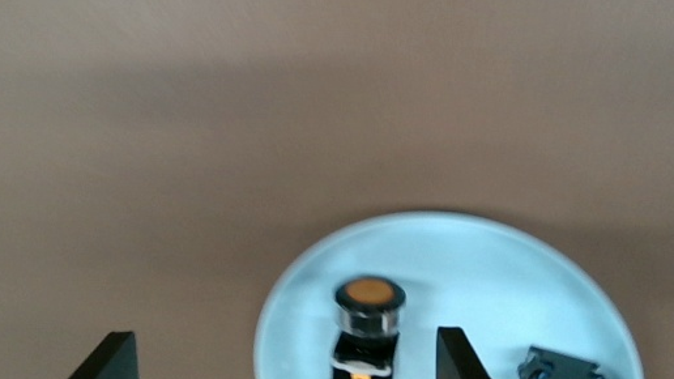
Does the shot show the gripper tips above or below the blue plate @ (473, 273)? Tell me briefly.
The gripper tips appear below the blue plate @ (473, 273) in the shot.

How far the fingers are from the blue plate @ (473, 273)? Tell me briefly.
About 113 mm straight-line.

